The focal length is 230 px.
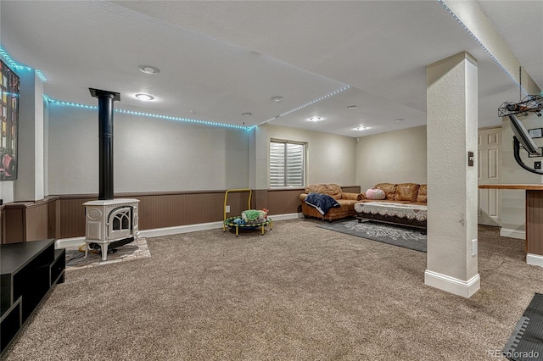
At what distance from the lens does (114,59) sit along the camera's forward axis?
8.07 ft

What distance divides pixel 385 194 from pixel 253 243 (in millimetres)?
4245

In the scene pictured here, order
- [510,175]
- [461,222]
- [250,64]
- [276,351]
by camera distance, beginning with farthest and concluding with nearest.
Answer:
[510,175] → [250,64] → [461,222] → [276,351]

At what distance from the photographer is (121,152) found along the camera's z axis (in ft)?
14.2

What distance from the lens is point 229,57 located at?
2.44 meters

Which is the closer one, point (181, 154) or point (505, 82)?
point (505, 82)

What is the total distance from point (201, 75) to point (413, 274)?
133 inches

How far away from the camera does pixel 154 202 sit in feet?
14.9

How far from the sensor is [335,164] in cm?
721

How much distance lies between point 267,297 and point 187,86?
283 cm

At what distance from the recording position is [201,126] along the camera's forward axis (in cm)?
515

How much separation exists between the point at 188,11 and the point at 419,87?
2.76 m

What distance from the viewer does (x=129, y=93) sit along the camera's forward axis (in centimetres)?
346

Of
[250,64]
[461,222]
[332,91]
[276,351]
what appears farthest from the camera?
[332,91]

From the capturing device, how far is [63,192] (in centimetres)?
390

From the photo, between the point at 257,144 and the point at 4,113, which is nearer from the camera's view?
the point at 4,113

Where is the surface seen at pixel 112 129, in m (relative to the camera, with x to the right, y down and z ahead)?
(-2.35, -0.76, 3.44)

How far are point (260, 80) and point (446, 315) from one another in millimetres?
3025

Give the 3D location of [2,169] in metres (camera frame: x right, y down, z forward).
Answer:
(-2.60, -0.11, 2.26)

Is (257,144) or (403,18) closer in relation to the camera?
(403,18)

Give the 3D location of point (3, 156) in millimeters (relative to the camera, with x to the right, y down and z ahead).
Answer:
(-2623, -237, 2285)

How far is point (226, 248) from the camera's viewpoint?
366cm

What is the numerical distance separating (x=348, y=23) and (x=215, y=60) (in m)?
1.40
